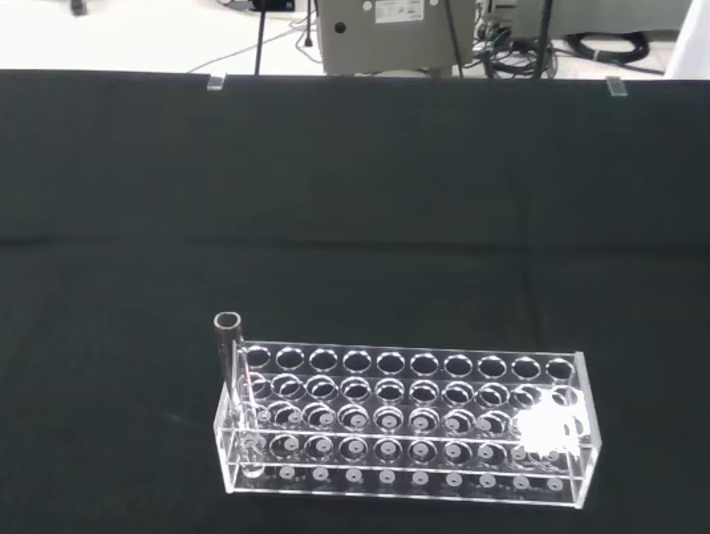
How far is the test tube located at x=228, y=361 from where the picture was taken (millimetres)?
around 504 millimetres
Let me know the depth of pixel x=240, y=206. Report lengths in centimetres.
around 83.1 centimetres
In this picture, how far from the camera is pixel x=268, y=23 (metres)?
around 2.949 metres
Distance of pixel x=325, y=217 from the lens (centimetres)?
around 81.8 centimetres
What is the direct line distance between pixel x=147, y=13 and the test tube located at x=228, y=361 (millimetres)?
around 2764 millimetres
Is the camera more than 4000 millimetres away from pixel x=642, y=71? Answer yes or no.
no
